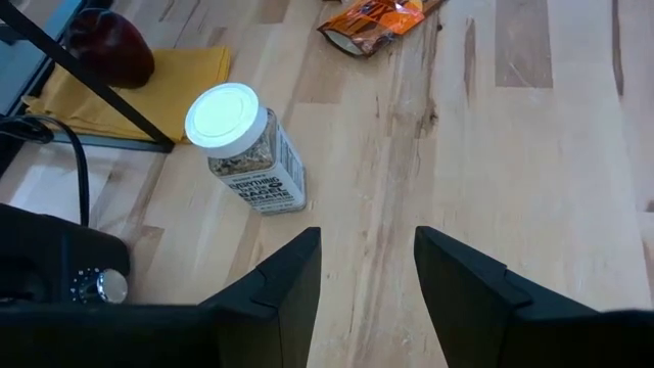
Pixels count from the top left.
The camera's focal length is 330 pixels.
Is the gripper's left side, from the camera's view, the side facing the jar at (235,129)?
A) yes B) no
A
Which way should the camera pan to bring the yellow cloth at (189,70) to the centre of the view, right or left?
A) left B) right
A
If the gripper swept sideways toward the jar at (235,129), which of its sides, left or right, would the gripper reach last, as seen from the camera?
A) left B) right
A
